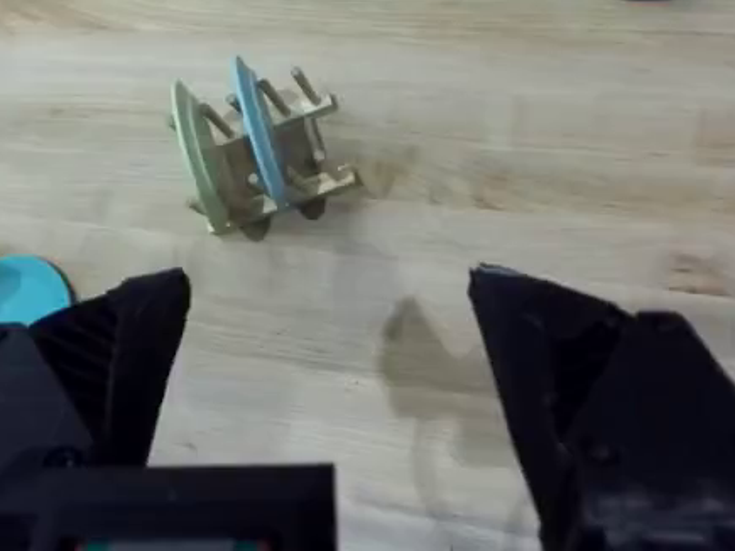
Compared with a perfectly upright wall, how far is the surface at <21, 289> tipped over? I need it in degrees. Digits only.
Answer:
88
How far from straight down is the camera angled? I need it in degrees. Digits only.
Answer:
12
